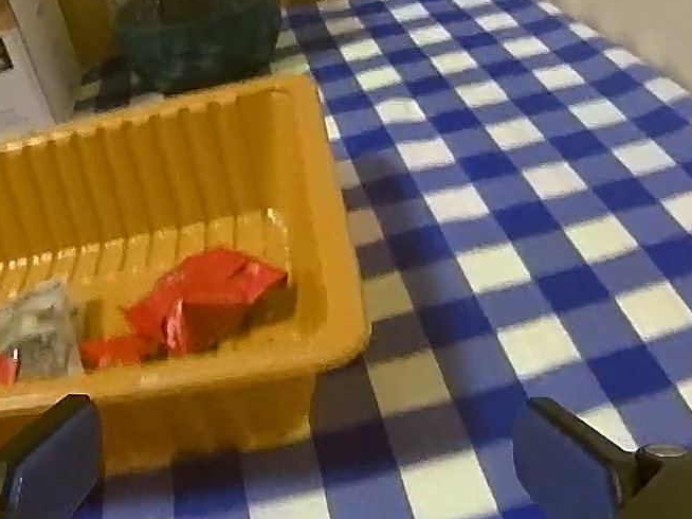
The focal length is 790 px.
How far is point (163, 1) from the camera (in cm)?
51.7
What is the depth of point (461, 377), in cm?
29.9
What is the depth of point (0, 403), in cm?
23.8
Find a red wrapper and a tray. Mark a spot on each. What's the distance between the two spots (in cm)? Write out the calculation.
Red wrapper: at (206, 297), depth ≈ 33.3 cm
Tray: at (107, 200), depth ≈ 41.4 cm
Gap across the image ≈ 7.7 cm
Depth gap = 41.4 - 33.3 = 8.1 cm
Distance = √(gap across the image² + depth gap²) = √(7.7² + 8.1²) = 11.2 cm
